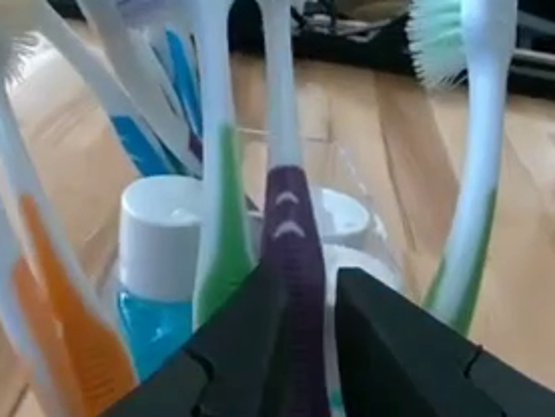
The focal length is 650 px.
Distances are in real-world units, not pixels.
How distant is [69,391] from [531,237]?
313mm

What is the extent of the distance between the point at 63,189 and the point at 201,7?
0.233 metres

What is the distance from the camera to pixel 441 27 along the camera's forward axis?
121 millimetres

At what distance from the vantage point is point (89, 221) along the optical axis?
307mm

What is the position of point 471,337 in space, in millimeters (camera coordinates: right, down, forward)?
(82, 55, 281)

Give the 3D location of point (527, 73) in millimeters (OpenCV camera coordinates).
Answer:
(220, -120, 579)

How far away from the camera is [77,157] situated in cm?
35.9

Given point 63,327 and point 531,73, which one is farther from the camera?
point 531,73

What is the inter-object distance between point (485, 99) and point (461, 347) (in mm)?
56

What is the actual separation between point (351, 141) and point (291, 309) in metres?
0.344

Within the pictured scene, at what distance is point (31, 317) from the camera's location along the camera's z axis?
0.331 ft

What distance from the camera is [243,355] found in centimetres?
7.3

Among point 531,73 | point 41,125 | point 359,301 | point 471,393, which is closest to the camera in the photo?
point 471,393

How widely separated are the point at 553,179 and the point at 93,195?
297 mm

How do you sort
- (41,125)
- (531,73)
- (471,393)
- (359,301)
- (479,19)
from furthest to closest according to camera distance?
(531,73), (41,125), (479,19), (359,301), (471,393)

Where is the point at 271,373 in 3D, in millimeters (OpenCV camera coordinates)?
(-1, 19, 74)

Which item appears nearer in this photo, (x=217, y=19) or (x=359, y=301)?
(x=359, y=301)

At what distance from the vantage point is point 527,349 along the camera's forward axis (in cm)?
28.0

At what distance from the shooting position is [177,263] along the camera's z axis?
0.128 m

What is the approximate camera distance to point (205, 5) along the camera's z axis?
0.381 feet

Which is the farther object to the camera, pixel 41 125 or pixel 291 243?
pixel 41 125

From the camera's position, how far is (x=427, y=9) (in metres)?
0.125
